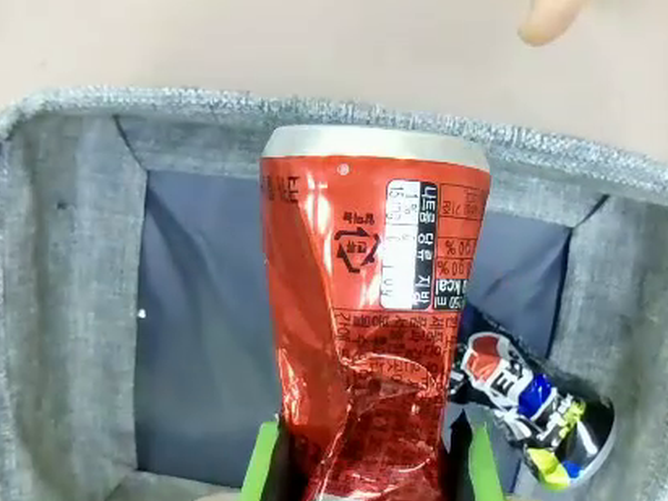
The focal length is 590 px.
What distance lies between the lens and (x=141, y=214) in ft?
0.910

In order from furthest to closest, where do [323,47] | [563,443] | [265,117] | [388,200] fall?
[323,47], [563,443], [265,117], [388,200]

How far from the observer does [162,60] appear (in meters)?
0.273

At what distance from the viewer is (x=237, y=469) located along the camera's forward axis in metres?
0.295

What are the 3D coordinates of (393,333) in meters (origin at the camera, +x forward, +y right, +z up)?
(0.118, 0.012, -0.017)

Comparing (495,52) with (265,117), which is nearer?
(265,117)

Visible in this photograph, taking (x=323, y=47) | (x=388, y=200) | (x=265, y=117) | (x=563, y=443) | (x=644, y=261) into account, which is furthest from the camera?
(x=323, y=47)

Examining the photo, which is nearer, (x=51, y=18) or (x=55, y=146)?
(x=55, y=146)

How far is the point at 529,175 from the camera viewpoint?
24.7cm

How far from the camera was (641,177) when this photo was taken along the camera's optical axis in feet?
0.619

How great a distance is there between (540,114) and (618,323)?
0.105m

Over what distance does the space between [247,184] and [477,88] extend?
116 mm

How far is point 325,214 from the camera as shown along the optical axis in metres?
0.116

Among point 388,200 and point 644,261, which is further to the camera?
point 644,261

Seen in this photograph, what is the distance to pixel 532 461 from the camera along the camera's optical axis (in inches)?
9.18

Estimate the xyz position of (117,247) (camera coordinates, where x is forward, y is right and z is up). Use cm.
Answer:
(27.7, -10.6, 0.3)

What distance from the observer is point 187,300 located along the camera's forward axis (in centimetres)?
28.4

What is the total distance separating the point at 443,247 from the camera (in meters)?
0.118

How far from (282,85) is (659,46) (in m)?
0.189

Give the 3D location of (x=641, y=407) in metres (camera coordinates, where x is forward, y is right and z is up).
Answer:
(0.224, 0.133, -0.065)

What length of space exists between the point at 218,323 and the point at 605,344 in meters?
0.189

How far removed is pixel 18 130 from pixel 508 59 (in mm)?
215

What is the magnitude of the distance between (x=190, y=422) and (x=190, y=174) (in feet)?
0.419
